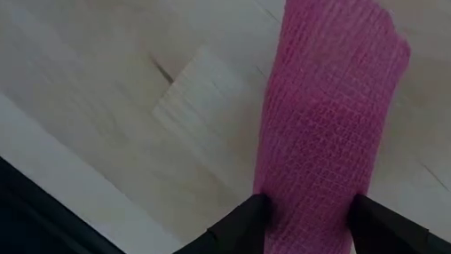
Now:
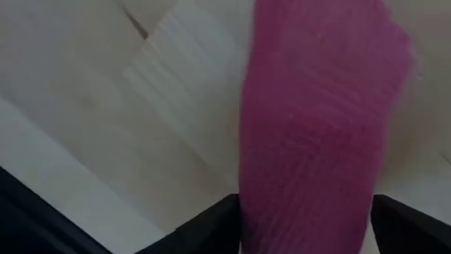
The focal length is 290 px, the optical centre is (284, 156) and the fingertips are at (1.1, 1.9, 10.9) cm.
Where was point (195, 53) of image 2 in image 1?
[212, 93]
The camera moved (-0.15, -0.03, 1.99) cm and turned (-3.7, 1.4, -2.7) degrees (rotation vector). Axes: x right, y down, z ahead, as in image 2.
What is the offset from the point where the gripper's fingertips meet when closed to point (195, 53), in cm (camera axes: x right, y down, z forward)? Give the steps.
Same point in image 1: (212, 93)
Lens distortion: small
Corrected for the turn = (212, 93) rotated by (3.7, -1.4, 2.7) degrees = (207, 69)
Disparity in y = 69 - 53 = 16 px
Pixels from centre = 69 - 156 = -87 px
Depth = (focal length × move down - pixels from centre × move ahead) / disparity = (290 × (-0.03) - (-87) × 1.99) / 16 = (-8.7 - (-173.13)) / 16 = 164.43 / 16 = 10.3 cm
Right of the camera = (x - centre x) × depth / focal length = (195 - 284) × 10.3 / 290 = -3.2 cm
Down from the camera = (y - centre y) × depth / focal length = (53 - 156) × 10.3 / 290 = -3.7 cm
From the fingertips = (right, down, depth) - fingertips = (-3.2, -3.7, 10.3) - (1.1, 1.9, 10.9) = (-4.3, -5.6, -0.6) cm
Between the fingers? no
